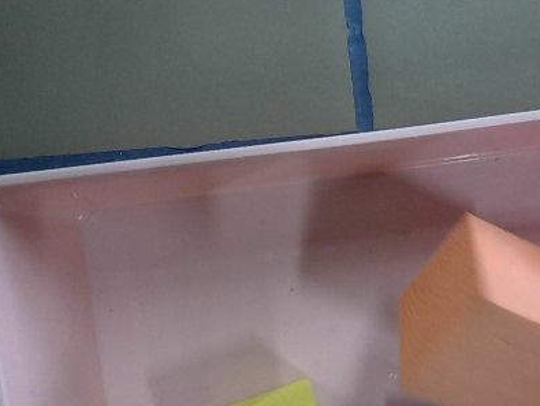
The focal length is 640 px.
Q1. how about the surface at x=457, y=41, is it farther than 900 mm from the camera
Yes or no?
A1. no

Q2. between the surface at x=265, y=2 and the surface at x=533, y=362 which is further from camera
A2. surface at x=265, y=2

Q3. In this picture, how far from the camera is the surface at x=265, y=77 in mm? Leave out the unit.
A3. 354

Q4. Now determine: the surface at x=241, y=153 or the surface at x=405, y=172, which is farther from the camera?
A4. surface at x=405, y=172

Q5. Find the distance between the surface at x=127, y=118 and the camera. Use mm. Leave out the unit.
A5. 353

